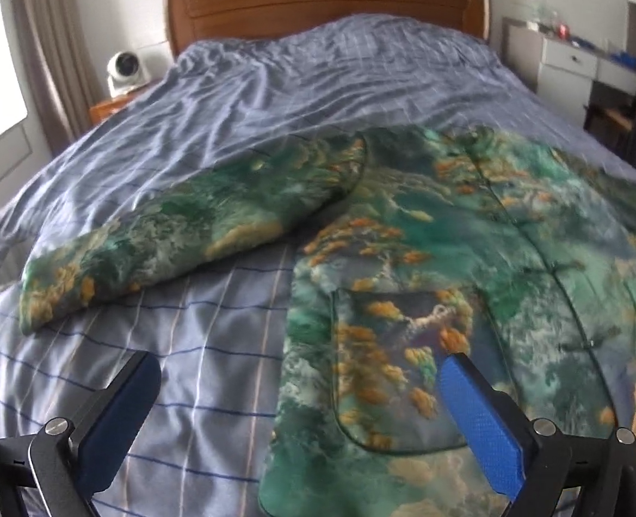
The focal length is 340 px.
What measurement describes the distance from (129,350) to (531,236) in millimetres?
458

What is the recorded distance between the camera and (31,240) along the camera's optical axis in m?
0.44

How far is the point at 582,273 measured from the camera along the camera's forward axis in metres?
0.28

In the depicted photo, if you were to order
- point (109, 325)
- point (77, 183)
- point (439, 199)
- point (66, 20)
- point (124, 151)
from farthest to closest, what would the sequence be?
1. point (66, 20)
2. point (124, 151)
3. point (77, 183)
4. point (439, 199)
5. point (109, 325)

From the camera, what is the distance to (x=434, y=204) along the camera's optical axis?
15.69 inches

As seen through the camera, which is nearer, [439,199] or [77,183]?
[439,199]

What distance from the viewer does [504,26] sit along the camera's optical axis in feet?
4.86

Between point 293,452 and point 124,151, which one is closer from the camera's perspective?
point 293,452

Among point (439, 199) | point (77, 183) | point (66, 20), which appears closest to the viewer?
point (439, 199)

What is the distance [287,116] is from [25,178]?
1906mm

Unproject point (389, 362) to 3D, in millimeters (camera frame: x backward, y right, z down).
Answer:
(-237, 53, 76)

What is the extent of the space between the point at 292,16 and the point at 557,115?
4.511 ft

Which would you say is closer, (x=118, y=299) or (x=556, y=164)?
(x=118, y=299)

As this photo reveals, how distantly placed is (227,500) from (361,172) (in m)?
0.40

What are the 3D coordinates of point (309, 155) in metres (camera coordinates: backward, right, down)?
(-0.484, -0.012, -0.153)

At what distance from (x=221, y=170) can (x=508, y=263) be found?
38.8cm

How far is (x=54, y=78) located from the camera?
1.36m

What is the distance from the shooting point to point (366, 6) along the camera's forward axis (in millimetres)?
1401

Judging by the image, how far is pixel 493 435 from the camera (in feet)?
0.23

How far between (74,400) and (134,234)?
19.7cm

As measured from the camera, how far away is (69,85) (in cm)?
150.2

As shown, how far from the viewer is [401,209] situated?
393mm

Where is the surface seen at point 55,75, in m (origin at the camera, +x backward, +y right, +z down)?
(-1.361, -1.591, -1.141)
